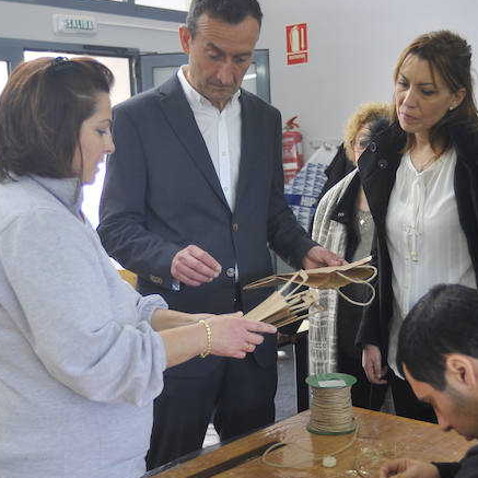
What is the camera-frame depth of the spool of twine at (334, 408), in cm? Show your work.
Opposite edges: (331, 373), (331, 435)
Actual size across the line of sight ≈ 15.9 cm
Size in pixels = 435 − 373 = 62 px
Focal length ≈ 700 px
Depth = focal length × actual size / size in pixels = 700 × 15.9 / 62 = 179.5 cm
